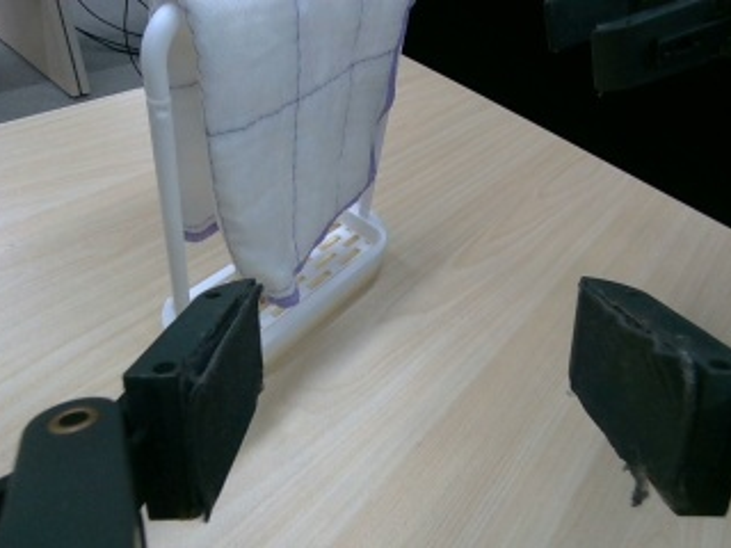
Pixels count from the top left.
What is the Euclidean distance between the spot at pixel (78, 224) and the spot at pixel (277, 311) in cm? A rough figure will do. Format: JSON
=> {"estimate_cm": 16}
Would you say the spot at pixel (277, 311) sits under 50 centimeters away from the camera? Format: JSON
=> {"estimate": true}
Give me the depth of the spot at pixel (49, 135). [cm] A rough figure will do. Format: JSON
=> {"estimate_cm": 40}
